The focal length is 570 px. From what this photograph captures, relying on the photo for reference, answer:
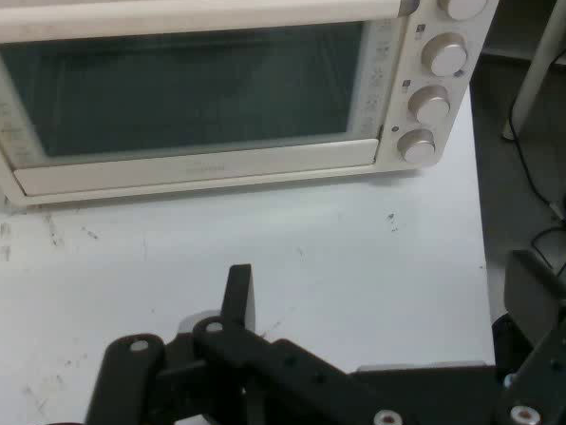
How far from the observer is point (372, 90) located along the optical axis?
58.9cm

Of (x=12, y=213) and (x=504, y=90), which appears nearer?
(x=12, y=213)

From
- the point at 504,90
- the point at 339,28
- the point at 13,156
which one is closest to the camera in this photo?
the point at 339,28

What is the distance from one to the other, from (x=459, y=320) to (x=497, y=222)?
143.2 cm

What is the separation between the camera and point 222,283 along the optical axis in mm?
630

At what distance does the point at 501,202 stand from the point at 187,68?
5.528 ft

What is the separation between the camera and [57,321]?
602mm

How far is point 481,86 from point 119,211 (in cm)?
199.7

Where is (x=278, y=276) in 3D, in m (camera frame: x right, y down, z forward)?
(-0.005, 0.071, 0.638)

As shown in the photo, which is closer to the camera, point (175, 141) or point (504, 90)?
point (175, 141)

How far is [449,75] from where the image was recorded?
573mm

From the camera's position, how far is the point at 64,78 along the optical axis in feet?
1.74

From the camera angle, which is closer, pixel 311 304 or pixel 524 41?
pixel 311 304

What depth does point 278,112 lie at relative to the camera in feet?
1.97

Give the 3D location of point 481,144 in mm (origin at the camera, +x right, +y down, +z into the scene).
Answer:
(740, -256, 2154)

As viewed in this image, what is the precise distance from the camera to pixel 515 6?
258.1 cm

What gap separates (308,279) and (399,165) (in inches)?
7.06

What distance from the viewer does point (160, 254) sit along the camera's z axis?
25.73 inches

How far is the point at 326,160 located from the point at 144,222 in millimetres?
226

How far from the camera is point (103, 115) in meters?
0.57

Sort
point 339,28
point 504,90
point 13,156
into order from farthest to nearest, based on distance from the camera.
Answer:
point 504,90 → point 13,156 → point 339,28

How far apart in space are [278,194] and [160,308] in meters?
0.20

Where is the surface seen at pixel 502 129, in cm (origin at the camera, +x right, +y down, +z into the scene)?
(83.7, -31.5, 219.7)
